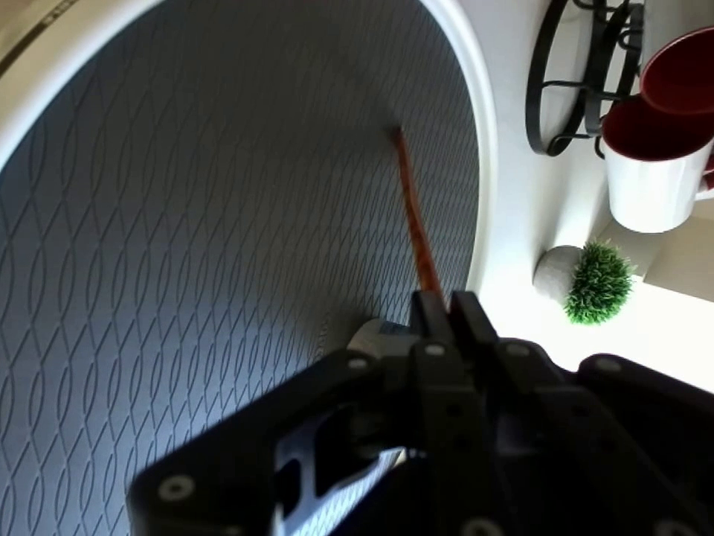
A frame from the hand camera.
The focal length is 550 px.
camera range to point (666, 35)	16.3in
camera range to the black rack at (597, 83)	20.9in
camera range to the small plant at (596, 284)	28.5in
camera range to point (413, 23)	12.5in
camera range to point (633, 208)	21.1in
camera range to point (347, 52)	11.0in
